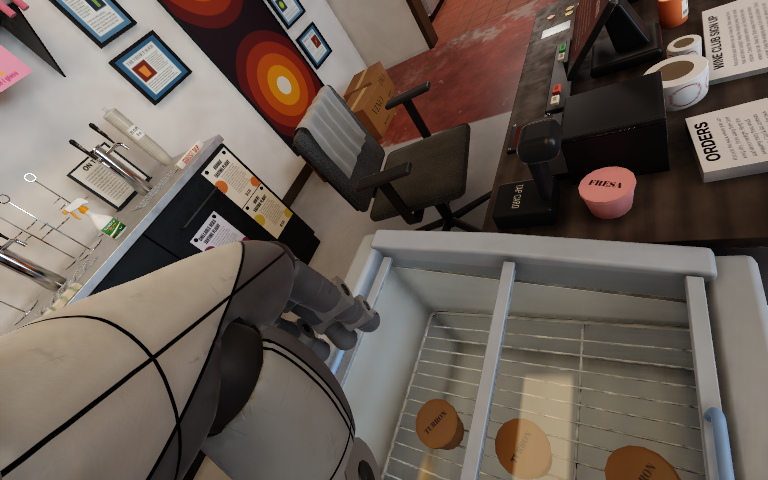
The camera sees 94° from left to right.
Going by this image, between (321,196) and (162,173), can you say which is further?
(321,196)

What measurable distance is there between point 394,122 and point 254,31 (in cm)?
140.4

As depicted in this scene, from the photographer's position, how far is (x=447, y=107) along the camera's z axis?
276.1cm

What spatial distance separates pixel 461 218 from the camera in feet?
6.250

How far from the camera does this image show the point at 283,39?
3.257 m

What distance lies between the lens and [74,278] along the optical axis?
5.292ft

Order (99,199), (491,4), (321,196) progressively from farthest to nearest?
(491,4) > (321,196) > (99,199)

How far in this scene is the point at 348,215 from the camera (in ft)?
8.386

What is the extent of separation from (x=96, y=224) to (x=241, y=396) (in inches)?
77.92

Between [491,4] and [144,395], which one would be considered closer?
[144,395]

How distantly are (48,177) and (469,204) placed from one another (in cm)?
227.9

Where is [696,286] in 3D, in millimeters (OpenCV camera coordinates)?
(436, 65, 498)

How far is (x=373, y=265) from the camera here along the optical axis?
761 mm

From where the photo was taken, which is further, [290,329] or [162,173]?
[162,173]

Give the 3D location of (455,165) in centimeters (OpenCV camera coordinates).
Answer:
(28.7, -29.9, 143.2)

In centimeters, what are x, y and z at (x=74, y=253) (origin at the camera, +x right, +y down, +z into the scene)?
(-175.2, 7.6, 202.1)

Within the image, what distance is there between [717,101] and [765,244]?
0.332 meters

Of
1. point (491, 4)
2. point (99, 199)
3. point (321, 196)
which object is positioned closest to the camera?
point (99, 199)

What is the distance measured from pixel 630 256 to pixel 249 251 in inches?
24.06

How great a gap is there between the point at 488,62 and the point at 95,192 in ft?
9.369

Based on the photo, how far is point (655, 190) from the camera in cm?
64.1

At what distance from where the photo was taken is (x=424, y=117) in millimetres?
2866

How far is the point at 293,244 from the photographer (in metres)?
2.301
